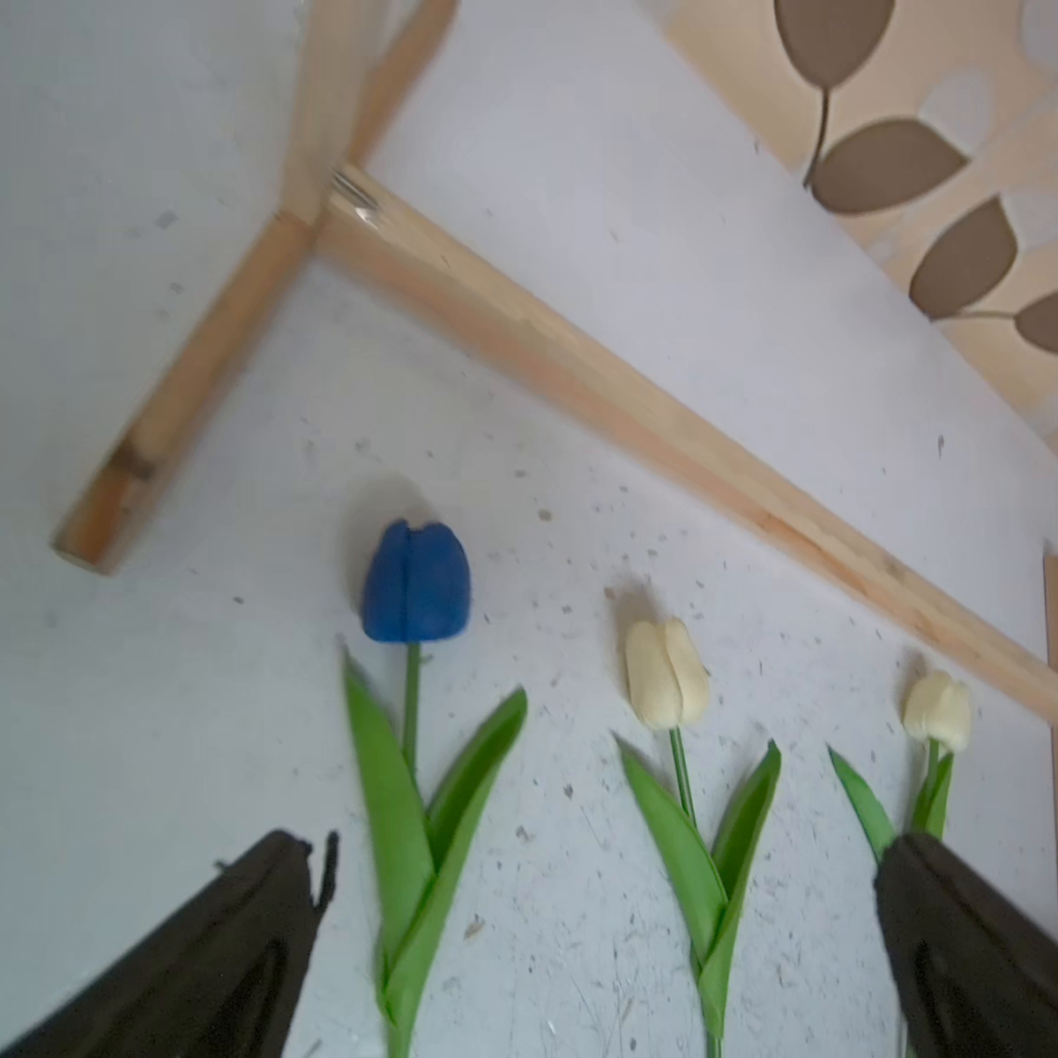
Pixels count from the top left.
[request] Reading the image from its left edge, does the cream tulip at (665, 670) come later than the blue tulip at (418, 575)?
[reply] Yes.
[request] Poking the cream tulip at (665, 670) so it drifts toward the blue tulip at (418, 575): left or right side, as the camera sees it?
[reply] Right.
